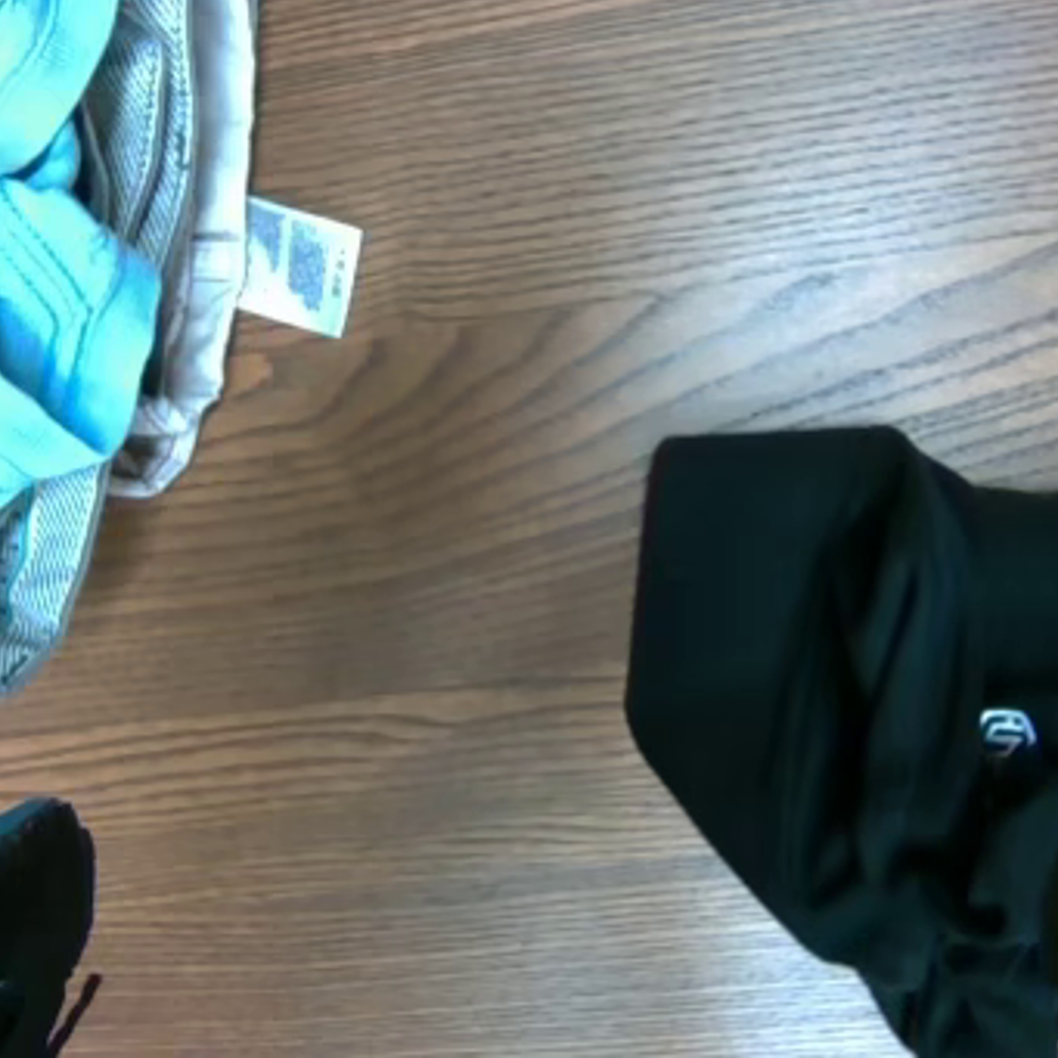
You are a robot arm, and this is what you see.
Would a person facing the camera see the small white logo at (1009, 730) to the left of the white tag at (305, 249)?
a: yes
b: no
a
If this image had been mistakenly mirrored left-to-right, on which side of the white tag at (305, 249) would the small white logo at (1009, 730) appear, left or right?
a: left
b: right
a
